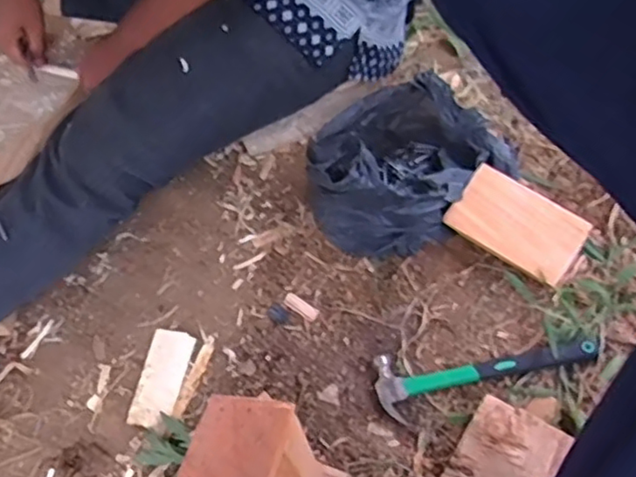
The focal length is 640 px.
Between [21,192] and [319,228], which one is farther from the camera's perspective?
[319,228]

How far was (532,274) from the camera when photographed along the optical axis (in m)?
0.82

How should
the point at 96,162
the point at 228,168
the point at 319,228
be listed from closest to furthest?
the point at 96,162
the point at 319,228
the point at 228,168

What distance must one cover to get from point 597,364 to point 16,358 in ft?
2.43

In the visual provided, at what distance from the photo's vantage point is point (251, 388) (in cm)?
82.7

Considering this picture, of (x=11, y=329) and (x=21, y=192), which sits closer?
(x=21, y=192)

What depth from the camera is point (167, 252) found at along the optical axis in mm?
938

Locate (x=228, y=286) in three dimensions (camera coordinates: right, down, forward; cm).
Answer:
(-12.5, 6.7, 89.5)

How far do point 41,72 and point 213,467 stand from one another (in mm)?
677

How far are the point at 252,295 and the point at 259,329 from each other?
0.05 meters

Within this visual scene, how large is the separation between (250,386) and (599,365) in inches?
16.69

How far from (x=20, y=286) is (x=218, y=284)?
10.13 inches

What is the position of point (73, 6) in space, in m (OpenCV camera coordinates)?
(-0.431, -0.409, 1.117)

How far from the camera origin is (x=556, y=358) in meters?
0.77

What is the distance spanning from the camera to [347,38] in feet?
2.74

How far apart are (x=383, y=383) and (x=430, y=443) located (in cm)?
9.0

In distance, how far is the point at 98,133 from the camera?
0.75 metres

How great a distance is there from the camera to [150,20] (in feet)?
2.81

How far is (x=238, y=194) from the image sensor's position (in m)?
0.97

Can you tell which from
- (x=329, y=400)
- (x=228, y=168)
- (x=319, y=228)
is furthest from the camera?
(x=228, y=168)

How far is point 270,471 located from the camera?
0.60 metres

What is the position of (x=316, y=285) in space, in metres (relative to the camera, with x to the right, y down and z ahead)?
(-0.002, 0.063, 0.874)

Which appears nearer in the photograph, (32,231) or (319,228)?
(32,231)
